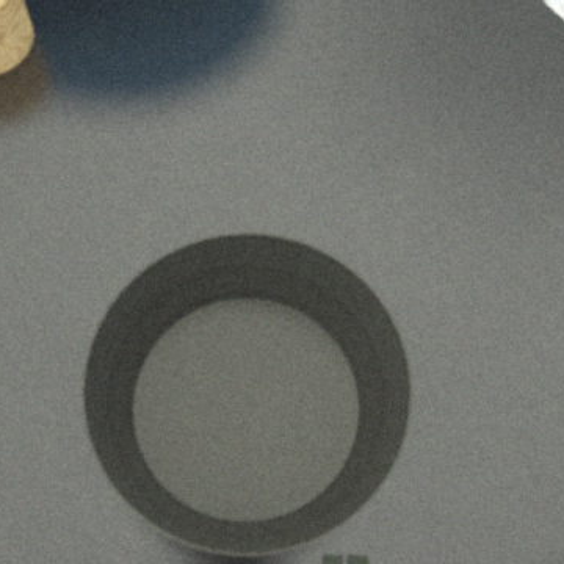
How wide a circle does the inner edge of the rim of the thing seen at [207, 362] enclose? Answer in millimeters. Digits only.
124
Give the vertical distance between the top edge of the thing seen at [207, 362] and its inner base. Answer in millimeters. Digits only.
39
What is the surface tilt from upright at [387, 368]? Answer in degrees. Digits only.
19
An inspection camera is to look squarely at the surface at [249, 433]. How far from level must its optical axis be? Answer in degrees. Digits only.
90
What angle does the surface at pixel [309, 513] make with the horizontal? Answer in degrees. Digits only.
68
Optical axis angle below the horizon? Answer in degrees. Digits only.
67
